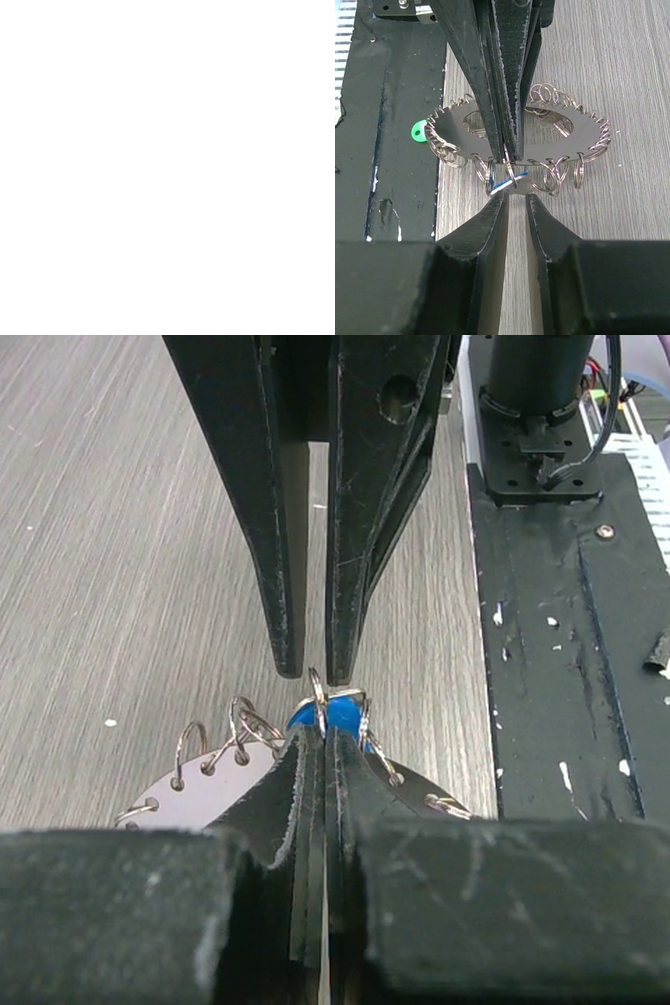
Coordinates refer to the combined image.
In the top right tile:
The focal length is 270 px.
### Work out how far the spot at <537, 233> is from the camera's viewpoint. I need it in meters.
About 0.088 meters

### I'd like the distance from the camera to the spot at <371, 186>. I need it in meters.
About 0.259 meters

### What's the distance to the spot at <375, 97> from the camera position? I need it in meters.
About 0.281 meters

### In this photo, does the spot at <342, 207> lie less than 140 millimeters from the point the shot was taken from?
No

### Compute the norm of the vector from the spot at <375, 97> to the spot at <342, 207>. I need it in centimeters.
About 11.1 centimeters

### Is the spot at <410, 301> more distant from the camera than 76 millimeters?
No

